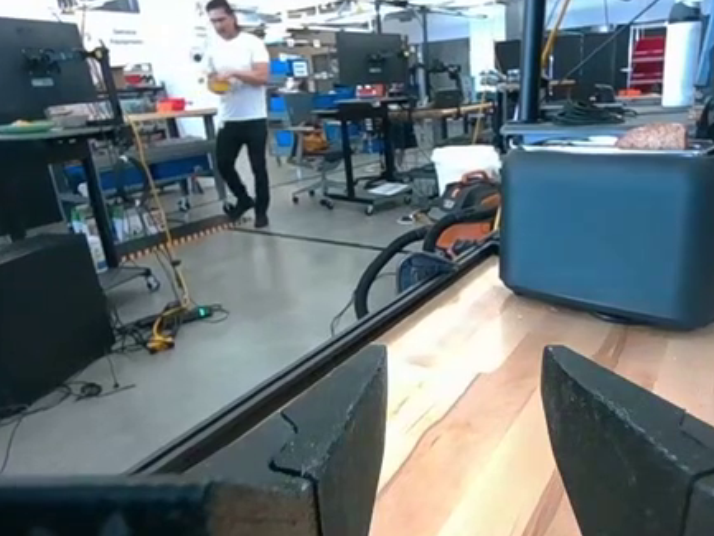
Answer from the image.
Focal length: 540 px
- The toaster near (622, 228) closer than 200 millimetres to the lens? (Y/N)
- N
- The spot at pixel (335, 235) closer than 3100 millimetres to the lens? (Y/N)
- N
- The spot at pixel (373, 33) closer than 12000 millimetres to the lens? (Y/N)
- Y
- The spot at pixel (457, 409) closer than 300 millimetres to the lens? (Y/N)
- N
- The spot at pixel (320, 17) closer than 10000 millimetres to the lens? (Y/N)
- Y
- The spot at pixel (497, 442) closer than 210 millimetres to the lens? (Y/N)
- N
